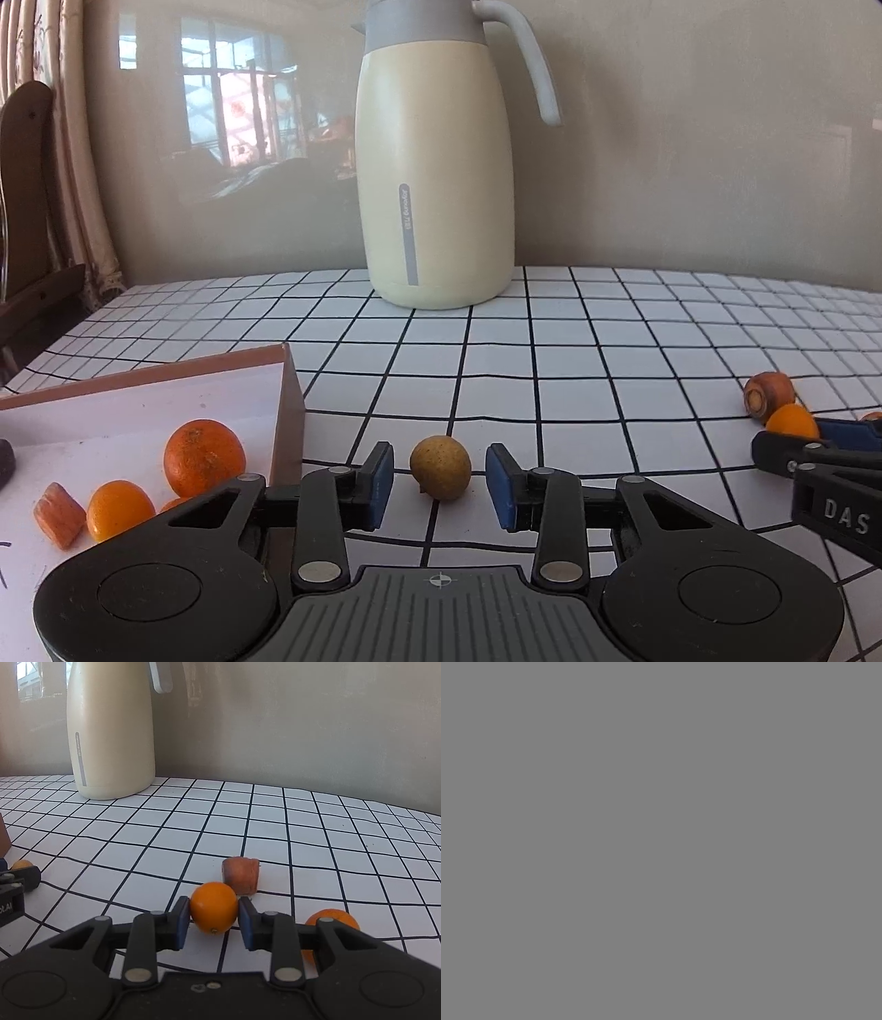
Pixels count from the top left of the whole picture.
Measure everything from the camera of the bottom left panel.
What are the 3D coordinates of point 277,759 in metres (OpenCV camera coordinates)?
(0.097, -0.139, 0.413)

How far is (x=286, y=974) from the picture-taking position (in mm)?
57

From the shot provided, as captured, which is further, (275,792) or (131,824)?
(275,792)

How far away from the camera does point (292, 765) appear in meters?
0.41

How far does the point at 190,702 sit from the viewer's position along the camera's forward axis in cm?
38.5

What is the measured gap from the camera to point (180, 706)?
0.39 m

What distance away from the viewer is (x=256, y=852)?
0.840 ft

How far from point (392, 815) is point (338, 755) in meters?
0.14

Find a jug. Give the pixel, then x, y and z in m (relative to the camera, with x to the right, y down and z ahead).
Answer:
(111, 712), at (-0.145, -0.172, 0.287)

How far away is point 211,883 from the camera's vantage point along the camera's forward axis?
14.3 cm

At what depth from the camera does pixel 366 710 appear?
0.33 m

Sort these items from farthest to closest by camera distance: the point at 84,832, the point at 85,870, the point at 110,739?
the point at 110,739 → the point at 84,832 → the point at 85,870

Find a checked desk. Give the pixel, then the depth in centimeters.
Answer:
[323, 829], 30.0 centimeters

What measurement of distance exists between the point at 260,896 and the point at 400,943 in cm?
12.9

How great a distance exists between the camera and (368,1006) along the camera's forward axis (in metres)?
0.04

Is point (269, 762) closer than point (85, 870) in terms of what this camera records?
No

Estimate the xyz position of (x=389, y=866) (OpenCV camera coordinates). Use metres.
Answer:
(0.187, 0.028, 0.237)

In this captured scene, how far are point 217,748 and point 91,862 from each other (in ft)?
0.95

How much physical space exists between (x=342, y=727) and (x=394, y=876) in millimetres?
266
